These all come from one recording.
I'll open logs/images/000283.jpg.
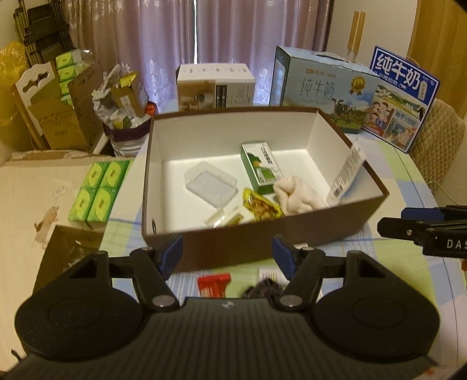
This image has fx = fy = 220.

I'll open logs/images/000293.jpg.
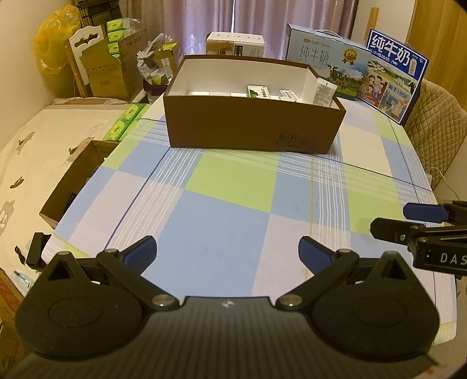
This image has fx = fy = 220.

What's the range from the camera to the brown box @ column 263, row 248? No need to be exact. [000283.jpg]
About 28 cm
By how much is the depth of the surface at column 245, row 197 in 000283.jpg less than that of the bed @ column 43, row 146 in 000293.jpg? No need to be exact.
47 cm
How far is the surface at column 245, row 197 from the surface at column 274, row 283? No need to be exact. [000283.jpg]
About 16 cm
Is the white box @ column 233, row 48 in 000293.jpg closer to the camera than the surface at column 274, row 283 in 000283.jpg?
No
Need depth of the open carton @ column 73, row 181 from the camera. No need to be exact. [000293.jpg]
About 60 cm
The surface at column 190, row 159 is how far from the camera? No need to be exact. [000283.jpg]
About 46 cm
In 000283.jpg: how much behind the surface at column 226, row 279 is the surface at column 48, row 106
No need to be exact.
About 41 cm
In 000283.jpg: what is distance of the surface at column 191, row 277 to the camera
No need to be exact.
About 30 cm
